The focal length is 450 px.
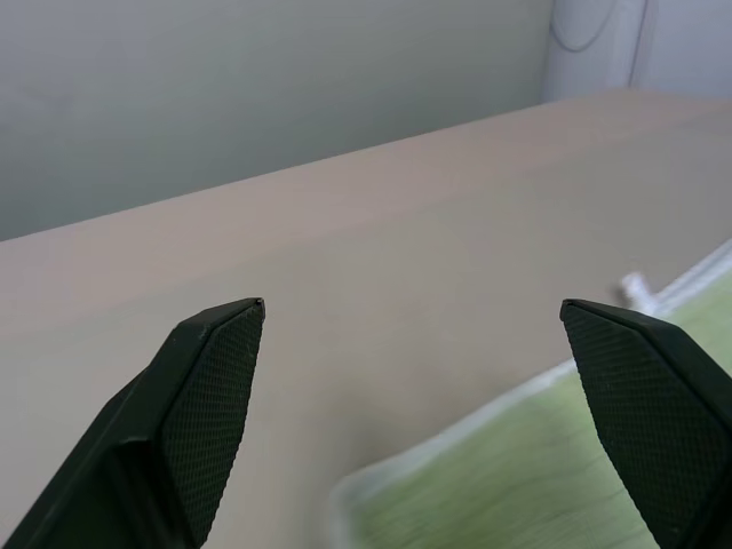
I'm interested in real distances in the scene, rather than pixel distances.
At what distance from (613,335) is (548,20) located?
0.954 m

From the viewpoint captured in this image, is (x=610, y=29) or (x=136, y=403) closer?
(x=136, y=403)

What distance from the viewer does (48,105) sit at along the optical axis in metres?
0.531

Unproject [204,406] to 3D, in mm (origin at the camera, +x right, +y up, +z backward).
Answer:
(-25, -20, -70)

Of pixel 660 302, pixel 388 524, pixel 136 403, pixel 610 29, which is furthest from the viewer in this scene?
pixel 610 29

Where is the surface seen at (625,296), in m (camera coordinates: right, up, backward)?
(0.145, -0.012, -0.251)

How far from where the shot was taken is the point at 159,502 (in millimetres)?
61

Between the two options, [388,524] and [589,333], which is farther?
[388,524]

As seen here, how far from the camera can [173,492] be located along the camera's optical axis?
6.1cm

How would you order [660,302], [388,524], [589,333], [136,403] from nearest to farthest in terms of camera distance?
[136,403] → [589,333] → [388,524] → [660,302]

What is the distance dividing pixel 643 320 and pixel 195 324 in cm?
7.8

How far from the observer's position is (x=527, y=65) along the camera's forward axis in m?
0.858

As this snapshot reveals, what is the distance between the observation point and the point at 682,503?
6.5 cm

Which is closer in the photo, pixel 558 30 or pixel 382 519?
pixel 382 519

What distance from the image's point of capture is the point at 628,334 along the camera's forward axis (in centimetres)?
7.8

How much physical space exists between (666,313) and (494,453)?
0.446ft

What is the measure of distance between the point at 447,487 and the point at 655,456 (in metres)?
0.105

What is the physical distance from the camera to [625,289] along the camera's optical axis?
0.838 feet

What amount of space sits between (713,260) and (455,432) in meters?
0.210

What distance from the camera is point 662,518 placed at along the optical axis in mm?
69

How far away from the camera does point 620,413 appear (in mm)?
80

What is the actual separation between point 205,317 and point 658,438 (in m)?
0.078

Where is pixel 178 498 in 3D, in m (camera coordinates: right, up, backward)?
(-0.026, -0.031, -0.062)
